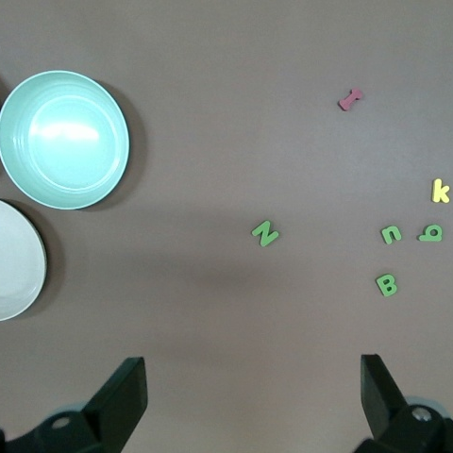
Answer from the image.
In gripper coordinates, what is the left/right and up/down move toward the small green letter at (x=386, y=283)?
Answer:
right 17.8 cm; down 6.9 cm
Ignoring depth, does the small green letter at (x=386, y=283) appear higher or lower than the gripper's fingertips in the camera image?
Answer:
higher
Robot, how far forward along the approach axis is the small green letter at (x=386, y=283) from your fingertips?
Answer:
38.0 cm
